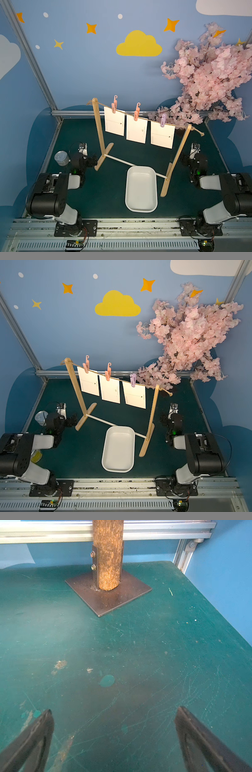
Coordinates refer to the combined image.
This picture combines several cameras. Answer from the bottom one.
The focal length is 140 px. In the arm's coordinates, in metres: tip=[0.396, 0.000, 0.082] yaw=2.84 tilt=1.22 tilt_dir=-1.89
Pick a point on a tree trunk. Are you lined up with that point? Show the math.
Tree trunk: at (108, 559)
Going straight down, the gripper lands at: (109, 740)
Error right in the picture ≈ -0.007 m
Error up in the picture ≈ 0.259 m
Picture right, in the arm's axes = (cos(yaw), sin(yaw)) = (cos(2.84), sin(2.84)) = (-0.955, 0.297)
Picture up, in the arm's axes = (-sin(yaw), cos(yaw)) = (-0.297, -0.955)
Move = error right · picture right + error up · picture up = -0.007 · (-0.955, 0.297) + 0.259 · (-0.297, -0.955) = (-0.070, -0.249) m
New position = tip + move = (0.396, 0.000) + (-0.070, -0.249) = (0.326, -0.249) m
Length of the move = √((-0.070)² + (-0.249)²) = 0.259 m
Lined up (within 0.02 m)? 0.259 ≥ 0.02, so no
